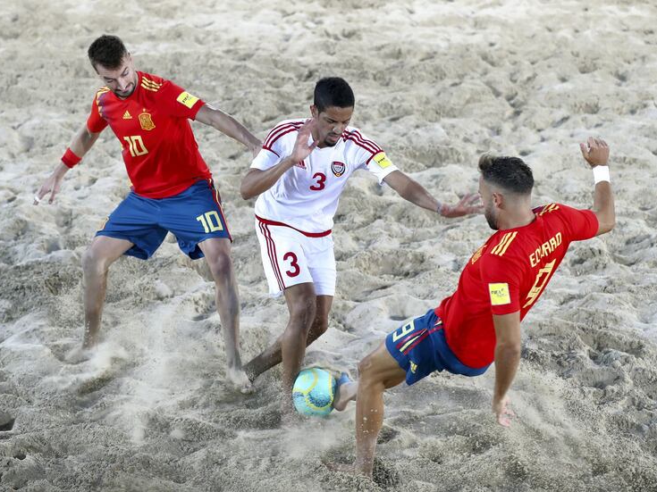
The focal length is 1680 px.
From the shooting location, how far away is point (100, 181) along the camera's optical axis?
13.5 metres

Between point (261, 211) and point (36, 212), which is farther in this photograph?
point (36, 212)

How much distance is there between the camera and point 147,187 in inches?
378

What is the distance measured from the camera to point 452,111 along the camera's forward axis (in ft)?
49.7

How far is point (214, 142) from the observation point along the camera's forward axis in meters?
14.5

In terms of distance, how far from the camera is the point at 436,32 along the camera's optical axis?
1774 cm

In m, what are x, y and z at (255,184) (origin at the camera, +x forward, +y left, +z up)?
(7.99, 0.35, 0.29)

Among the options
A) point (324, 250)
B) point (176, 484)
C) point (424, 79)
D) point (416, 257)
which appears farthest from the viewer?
point (424, 79)

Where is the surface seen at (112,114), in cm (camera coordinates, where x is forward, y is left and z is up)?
(949, 122, 74)

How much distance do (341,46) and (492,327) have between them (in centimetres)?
1070

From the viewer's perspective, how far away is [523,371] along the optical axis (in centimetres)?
896

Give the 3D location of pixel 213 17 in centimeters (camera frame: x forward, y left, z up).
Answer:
(1857, 127, 253)

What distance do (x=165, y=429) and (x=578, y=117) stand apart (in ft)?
24.3

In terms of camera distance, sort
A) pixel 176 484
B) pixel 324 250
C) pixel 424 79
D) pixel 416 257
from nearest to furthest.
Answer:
pixel 176 484, pixel 324 250, pixel 416 257, pixel 424 79

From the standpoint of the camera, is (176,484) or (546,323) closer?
(176,484)

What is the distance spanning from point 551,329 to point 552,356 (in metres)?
0.47

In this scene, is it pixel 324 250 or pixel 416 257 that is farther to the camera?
pixel 416 257

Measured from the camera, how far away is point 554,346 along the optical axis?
9452 millimetres

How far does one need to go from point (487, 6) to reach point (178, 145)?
9.93 metres

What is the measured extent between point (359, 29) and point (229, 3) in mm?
1865

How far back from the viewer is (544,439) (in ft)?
26.0

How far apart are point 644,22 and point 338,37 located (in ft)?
10.7

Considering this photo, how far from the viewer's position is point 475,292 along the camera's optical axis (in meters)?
6.79
